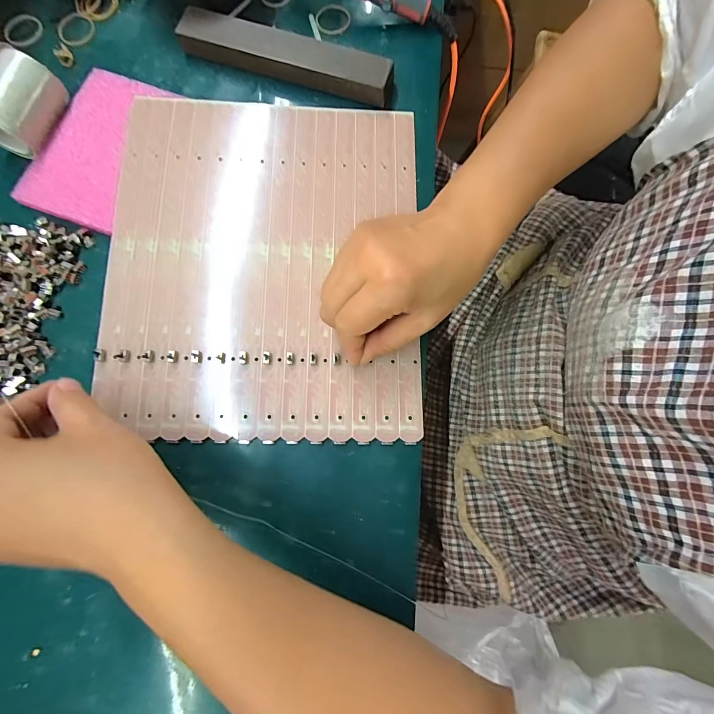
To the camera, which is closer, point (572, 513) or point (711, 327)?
point (711, 327)

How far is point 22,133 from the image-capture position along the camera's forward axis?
27.7cm

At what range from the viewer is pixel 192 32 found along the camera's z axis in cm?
30.4

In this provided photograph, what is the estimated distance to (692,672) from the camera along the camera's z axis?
30.5cm

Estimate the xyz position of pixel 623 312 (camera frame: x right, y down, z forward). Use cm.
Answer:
(14.4, -2.4, 18.7)

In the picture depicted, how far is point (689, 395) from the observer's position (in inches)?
5.96

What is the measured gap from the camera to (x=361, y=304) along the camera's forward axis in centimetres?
20.3

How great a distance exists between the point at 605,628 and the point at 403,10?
2.036 ft

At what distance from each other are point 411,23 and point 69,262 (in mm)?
370

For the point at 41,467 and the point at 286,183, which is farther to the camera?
the point at 286,183

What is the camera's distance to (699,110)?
0.201 m

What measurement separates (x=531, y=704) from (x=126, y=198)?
0.408 meters

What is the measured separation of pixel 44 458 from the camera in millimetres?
162

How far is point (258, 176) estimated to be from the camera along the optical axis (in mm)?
286

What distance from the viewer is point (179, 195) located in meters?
0.278

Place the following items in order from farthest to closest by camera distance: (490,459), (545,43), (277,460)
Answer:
(545,43) > (490,459) > (277,460)

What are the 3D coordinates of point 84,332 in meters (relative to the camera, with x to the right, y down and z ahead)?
(-0.212, -0.019, 0.269)

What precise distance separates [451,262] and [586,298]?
0.099 metres

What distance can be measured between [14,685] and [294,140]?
43.4 cm

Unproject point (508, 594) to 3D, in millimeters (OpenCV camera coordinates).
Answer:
(138, 217, 315)

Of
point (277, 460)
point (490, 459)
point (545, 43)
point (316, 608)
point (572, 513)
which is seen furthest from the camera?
point (545, 43)

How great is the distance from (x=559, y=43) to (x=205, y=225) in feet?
0.928

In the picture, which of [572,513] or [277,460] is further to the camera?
[572,513]
